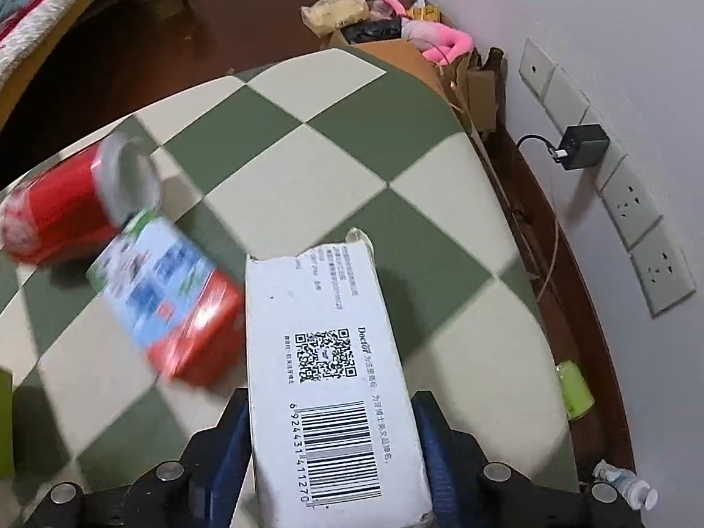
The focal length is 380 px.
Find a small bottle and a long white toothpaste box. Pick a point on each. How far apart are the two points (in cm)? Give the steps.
Small bottle: pixel (615, 475), depth ≈ 38.0 cm
Long white toothpaste box: pixel (340, 470), depth ≈ 9.2 cm
Offset in the image plane ≈ 44.7 cm
Depth offset = 38.0 − 9.2 = 28.8 cm
Distance = √(offset in the image plane² + depth offset²) = √(44.7² + 28.8²) = 53.2 cm
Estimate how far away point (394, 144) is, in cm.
20.3
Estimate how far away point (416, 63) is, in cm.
22.9
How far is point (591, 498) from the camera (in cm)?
6.2
